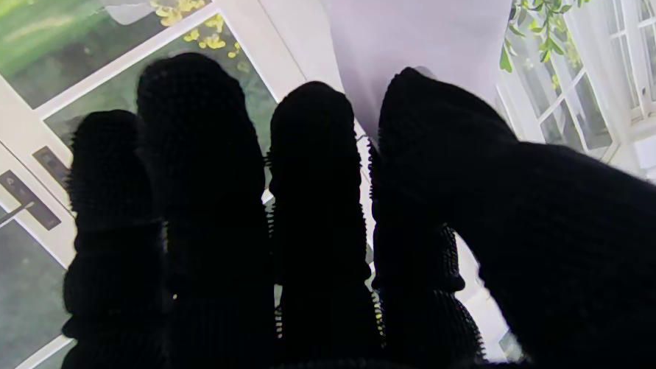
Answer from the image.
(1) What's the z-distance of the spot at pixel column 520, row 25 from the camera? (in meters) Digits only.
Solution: 0.630
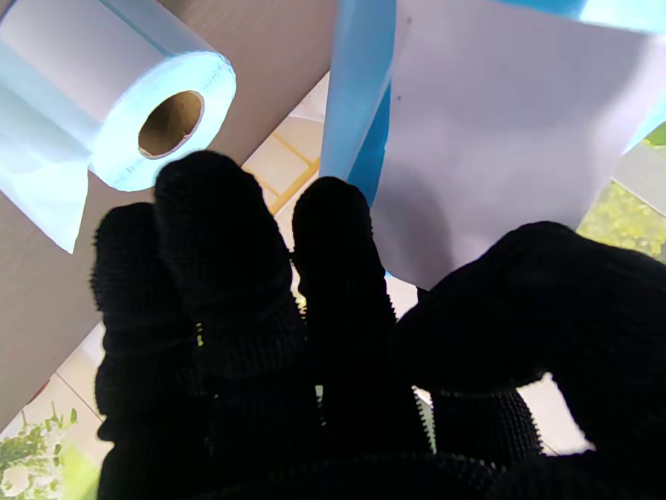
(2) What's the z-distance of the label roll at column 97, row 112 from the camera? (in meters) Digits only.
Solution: 0.168
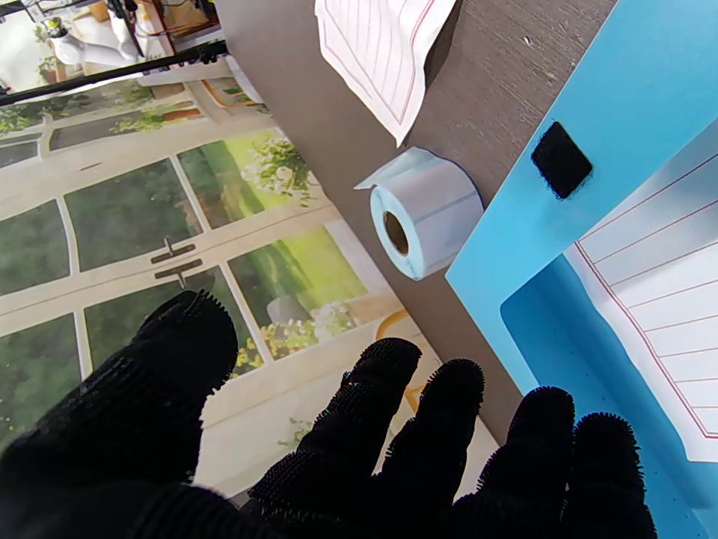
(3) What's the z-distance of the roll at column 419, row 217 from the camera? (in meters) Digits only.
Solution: 0.313
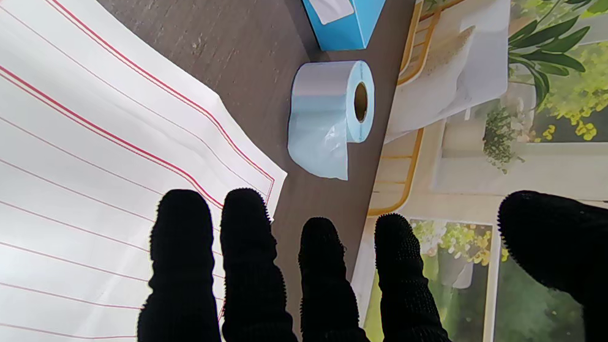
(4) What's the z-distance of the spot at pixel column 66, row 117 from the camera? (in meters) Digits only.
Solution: 0.177
